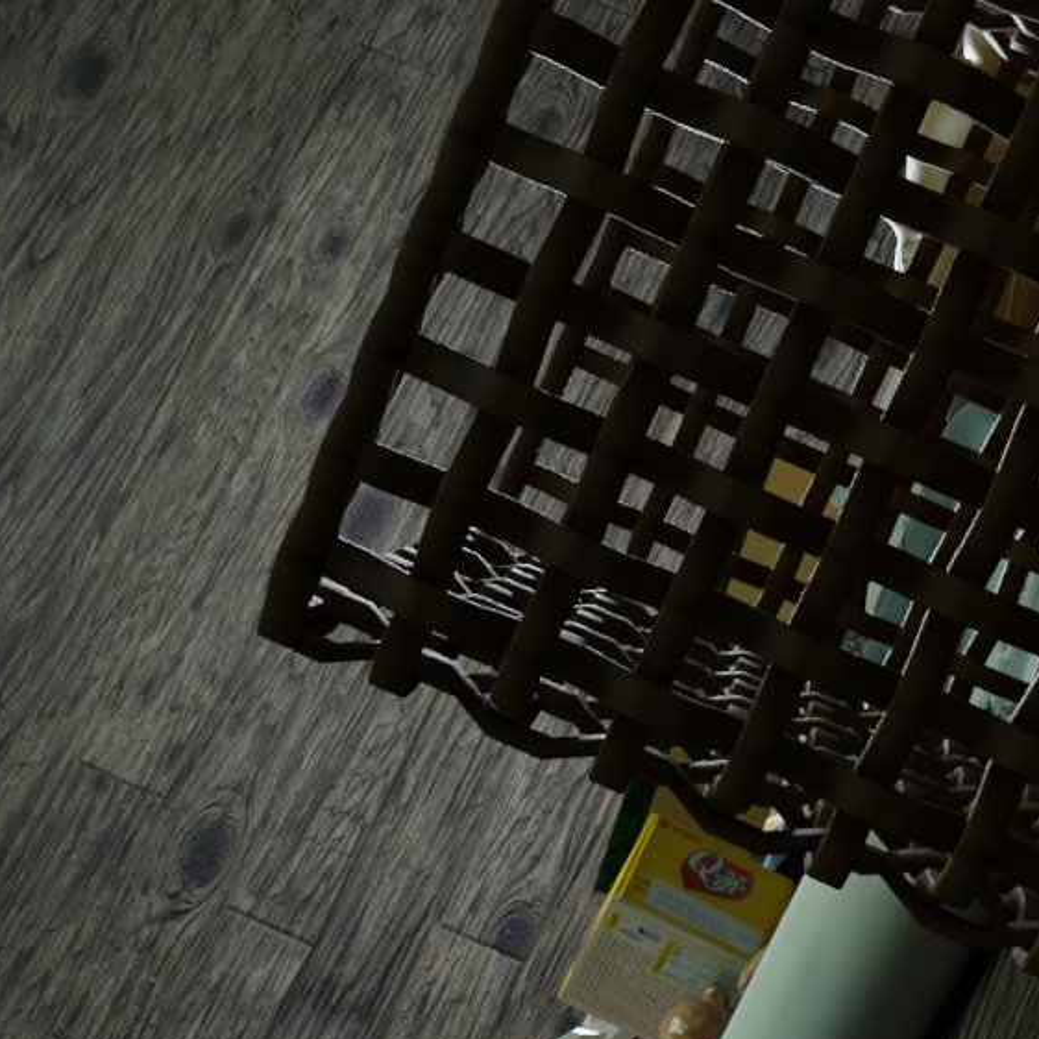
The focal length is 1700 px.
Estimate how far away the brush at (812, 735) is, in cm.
131.3
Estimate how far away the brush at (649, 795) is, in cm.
99.1
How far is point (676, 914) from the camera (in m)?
1.11
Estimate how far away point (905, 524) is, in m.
0.98
